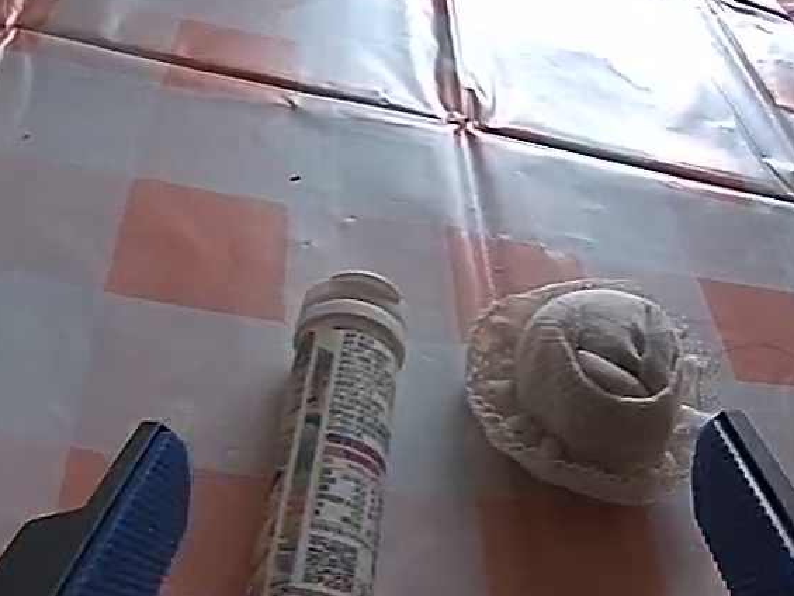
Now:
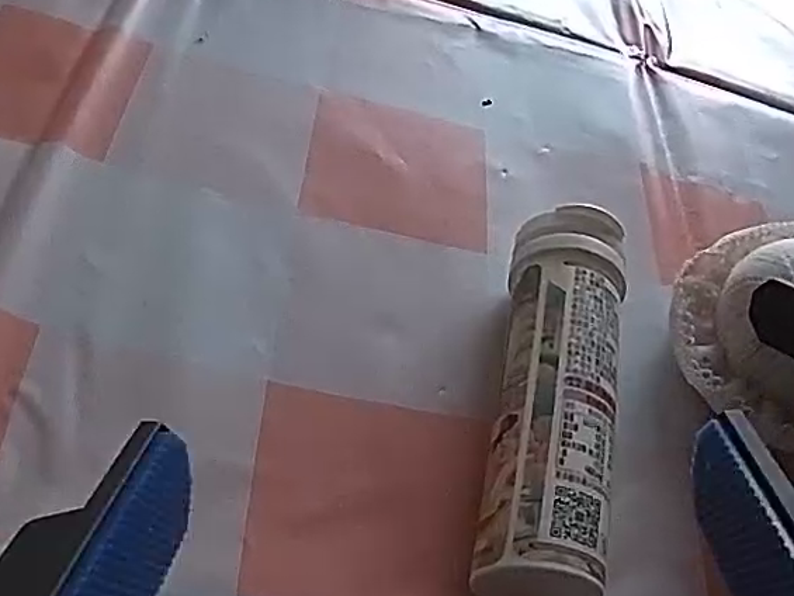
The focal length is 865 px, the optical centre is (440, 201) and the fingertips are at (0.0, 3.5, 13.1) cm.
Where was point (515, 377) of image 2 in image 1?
[285, 436]
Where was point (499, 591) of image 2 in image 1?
out of view
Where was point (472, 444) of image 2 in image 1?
[254, 500]
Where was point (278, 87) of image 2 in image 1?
[95, 176]
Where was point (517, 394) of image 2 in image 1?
[285, 452]
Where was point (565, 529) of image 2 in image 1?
[318, 575]
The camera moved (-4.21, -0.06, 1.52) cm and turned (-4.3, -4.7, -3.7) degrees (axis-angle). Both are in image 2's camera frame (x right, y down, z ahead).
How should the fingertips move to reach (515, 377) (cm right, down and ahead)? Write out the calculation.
In image 1: (285, 436)
Lens distortion: small
With the camera's turn undone = (285, 436) rotated by (4.3, 4.7, 3.7) degrees = (347, 357)
Shift in x = 347 - 515 = -168 px
Pixels from centre = 347 - 440 = -93 px
Depth = (focal length * move right - pixels from centre * move ahead) / shift = (865 * (-4.21) - (-93) * 1.52) / (-168) = (-3641.65 - (-141.36)) / (-168) = -3500.29 / (-168) = 20.8 cm
Right of the camera = (x - centre x) * depth / focal length = (515 - 440) * 20.8 / 865 = 1.8 cm
Down from the camera = (y - centre y) * depth / focal length = (377 - 201) * 20.8 / 865 = 4.2 cm
From the fingertips = (right, down, depth) - fingertips = (1.8, 4.2, 20.8) - (0.0, 3.5, 13.1) = (1.8, 0.7, 7.7) cm
Between the fingers? no
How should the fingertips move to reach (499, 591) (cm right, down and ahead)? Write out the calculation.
In image 1: out of view, so can't triangulate
Depth ~ 16.8 cm
Right of the camera ~ 1.2 cm
Down from the camera ~ 8.2 cm
From the fingertips = (right, down, depth) - fingertips = (1.2, 8.2, 16.8) - (0.0, 3.5, 13.1) = (1.2, 4.7, 3.7) cm
Between the fingers? no
